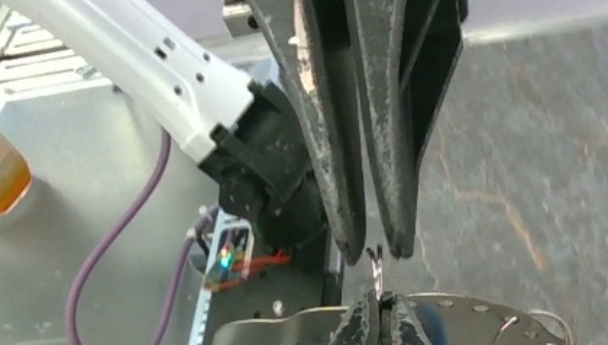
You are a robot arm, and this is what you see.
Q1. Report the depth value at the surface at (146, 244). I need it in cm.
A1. 63 cm

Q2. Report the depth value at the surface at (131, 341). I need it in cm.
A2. 56 cm

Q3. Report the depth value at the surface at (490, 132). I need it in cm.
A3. 58 cm

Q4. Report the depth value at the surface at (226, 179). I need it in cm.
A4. 47 cm

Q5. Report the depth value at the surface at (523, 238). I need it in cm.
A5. 50 cm

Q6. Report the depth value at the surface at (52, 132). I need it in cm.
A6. 79 cm

